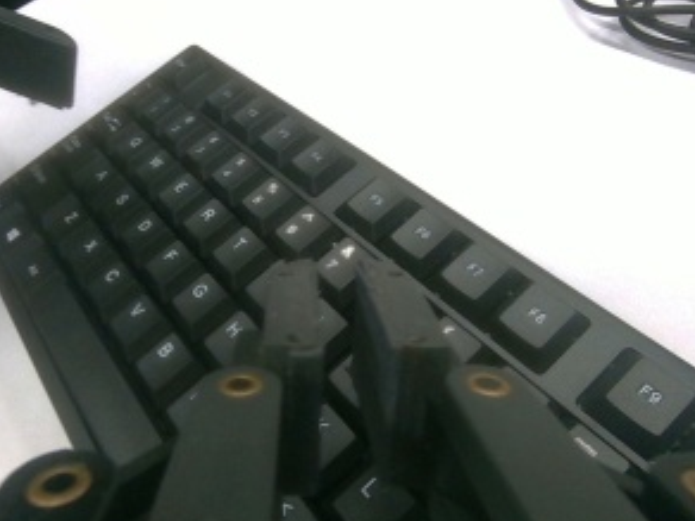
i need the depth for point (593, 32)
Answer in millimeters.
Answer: About 225 mm from the camera.
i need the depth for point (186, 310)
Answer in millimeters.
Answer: About 151 mm from the camera.
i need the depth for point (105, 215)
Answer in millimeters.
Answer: About 180 mm from the camera.
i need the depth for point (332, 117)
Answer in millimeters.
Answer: About 221 mm from the camera.
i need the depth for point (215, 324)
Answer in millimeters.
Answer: About 148 mm from the camera.
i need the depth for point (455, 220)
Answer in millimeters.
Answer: About 156 mm from the camera.
